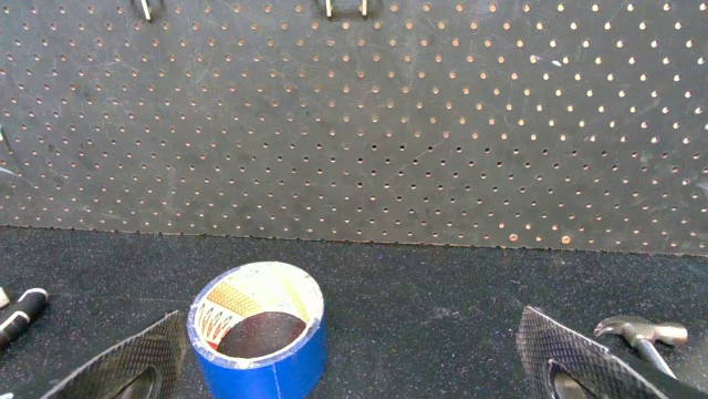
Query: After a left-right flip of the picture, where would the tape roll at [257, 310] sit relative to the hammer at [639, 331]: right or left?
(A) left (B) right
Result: B
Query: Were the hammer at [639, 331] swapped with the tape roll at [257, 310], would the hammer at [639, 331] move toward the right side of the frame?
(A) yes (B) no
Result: B
